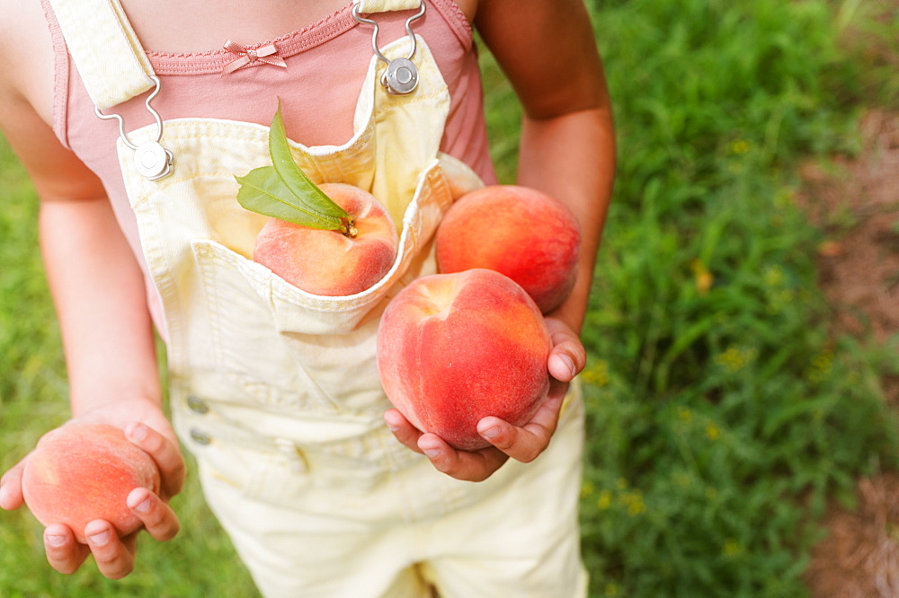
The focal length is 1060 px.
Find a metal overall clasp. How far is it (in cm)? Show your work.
Pixel: (146, 150)
Edge pixels: (150, 77), (158, 179)
Apparent span = sqrt((158 - 150)**2 + (179 - 77)**2) = 102 px
Real span ~ 4.8 cm
Distance = focal length * real span / apparent span = 1060 * 4.8 / 102 = 49.9 cm
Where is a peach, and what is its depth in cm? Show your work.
Pixel: (464, 353)
Edge pixels: (378, 337), (547, 371)
Apparent span = sqrt((547 - 378)**2 + (371 - 337)**2) = 172 px
Real span ~ 8.3 cm
Distance = focal length * real span / apparent span = 1060 * 8.3 / 172 = 51.2 cm
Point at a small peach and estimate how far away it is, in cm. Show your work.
Pixel: (512, 239)
Edge pixels: (444, 215), (575, 262)
Apparent span = sqrt((575 - 444)**2 + (262 - 215)**2) = 139 px
Real span ~ 7.4 cm
Distance = focal length * real span / apparent span = 1060 * 7.4 / 139 = 56.4 cm
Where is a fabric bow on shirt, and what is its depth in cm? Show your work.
Pixel: (251, 57)
Edge pixels: (225, 65), (281, 57)
Apparent span = sqrt((281 - 225)**2 + (65 - 57)**2) = 57 px
Real span ~ 2.7 cm
Distance = focal length * real span / apparent span = 1060 * 2.7 / 57 = 50.2 cm
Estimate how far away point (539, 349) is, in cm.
52.0
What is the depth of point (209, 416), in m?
0.640
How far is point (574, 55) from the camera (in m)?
0.615
